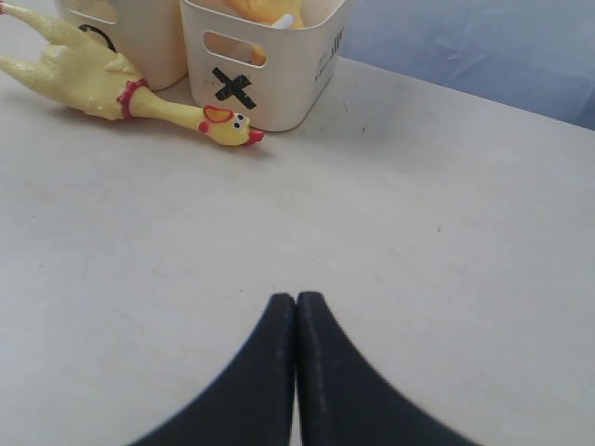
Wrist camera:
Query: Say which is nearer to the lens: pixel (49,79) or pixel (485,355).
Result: Pixel (485,355)
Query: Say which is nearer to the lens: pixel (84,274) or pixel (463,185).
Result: Pixel (84,274)
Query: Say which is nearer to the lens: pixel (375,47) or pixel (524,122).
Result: Pixel (524,122)
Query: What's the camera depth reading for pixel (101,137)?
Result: About 21.3 in
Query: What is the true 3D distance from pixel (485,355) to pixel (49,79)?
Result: About 21.3 in
